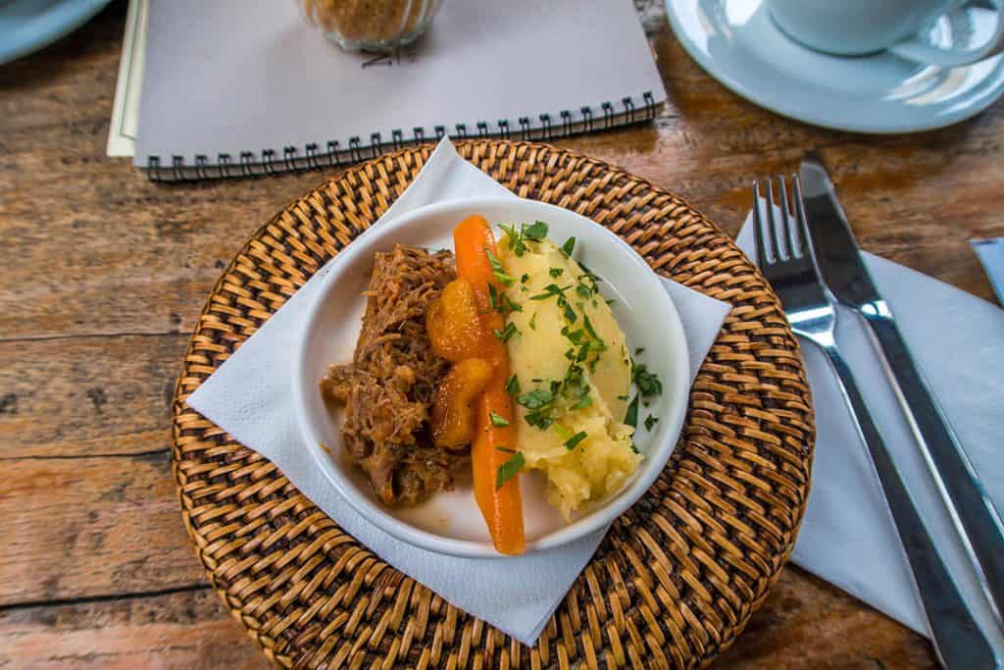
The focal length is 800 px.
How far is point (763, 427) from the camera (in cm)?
31.8
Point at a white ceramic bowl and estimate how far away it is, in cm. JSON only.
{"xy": [458, 504], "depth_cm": 30.2}
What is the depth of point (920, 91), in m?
0.43
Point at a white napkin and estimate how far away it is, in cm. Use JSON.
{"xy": [280, 441], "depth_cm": 30.8}
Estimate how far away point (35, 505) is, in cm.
33.9
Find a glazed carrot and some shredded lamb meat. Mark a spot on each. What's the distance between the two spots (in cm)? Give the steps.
Glazed carrot: pixel (492, 398), depth ≈ 28.5 cm
Shredded lamb meat: pixel (396, 381), depth ≈ 28.7 cm
Offset in the image plane ≈ 3.5 cm
Depth offset = 28.7 − 28.5 = 0.2 cm
Straight-line distance = √(offset in the image plane² + depth offset²) = √(3.5² + 0.2²) = 3.5 cm
